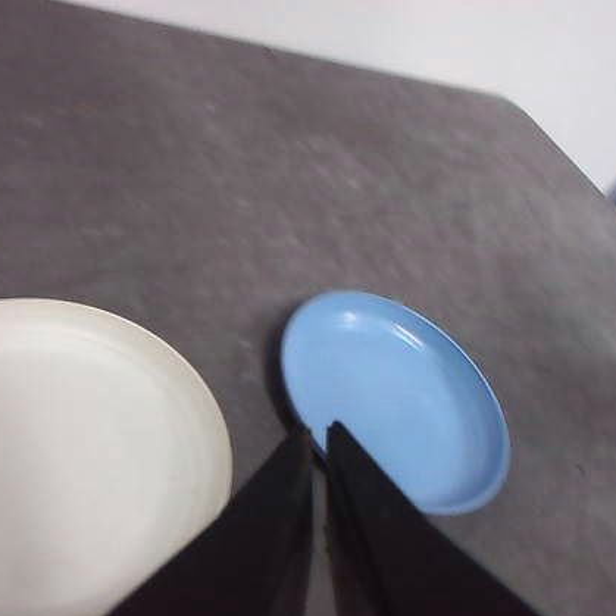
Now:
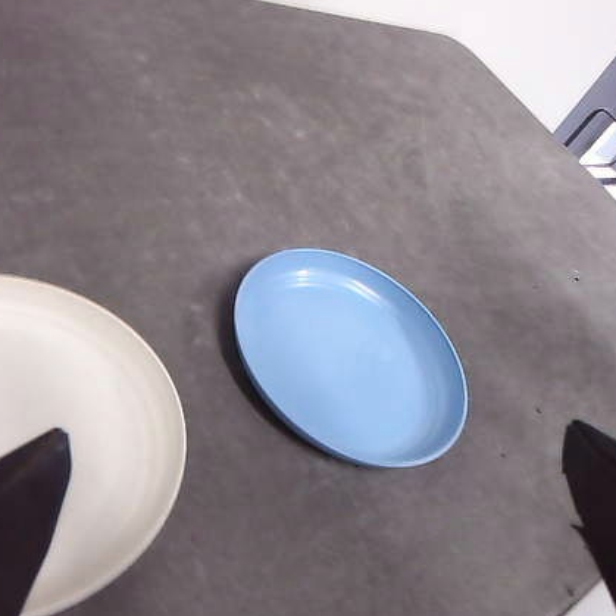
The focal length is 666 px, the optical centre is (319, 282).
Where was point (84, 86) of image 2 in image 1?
[155, 130]
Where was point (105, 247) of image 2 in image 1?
[165, 281]
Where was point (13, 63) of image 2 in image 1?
[93, 108]
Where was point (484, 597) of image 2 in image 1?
out of view
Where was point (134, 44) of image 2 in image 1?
[203, 94]
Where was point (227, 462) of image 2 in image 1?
hidden
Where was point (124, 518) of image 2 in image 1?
[168, 539]
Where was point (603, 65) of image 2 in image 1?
out of view
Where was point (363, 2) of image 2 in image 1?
[420, 61]
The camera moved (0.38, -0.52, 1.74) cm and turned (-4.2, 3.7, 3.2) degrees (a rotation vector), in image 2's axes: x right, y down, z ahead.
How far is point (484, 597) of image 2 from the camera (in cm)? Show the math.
Same point in image 1: out of view, so can't triangulate
Depth ≈ 44.3 cm
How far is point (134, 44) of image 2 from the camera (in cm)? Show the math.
Same point in image 1: (203, 94)
Lens distortion: small
Corrected for the turn = (203, 94) rotated by (4.2, -3.7, -3.2) degrees = (143, 45)
Shift in x = 143 − 134 = 9 px, too small to triangulate
Depth ≈ 69.6 cm
